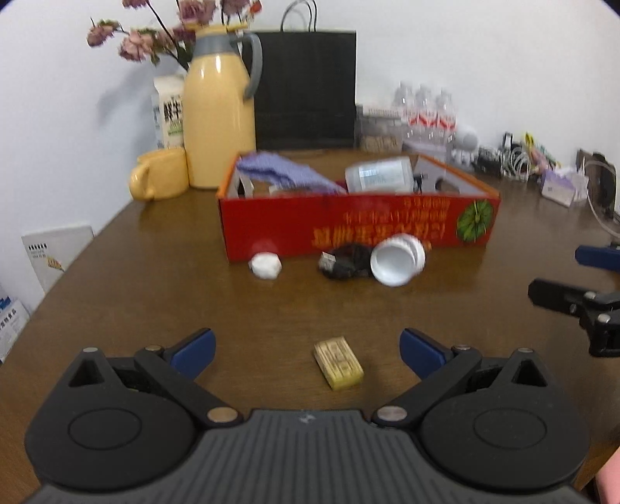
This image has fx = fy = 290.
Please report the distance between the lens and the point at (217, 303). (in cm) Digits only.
23.8

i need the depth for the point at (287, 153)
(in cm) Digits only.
44.8

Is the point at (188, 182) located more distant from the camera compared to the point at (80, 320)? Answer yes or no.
Yes

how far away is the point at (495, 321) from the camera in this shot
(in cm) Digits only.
21.3

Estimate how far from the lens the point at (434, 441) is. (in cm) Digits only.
4.7

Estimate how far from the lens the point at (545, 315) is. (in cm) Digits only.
21.4

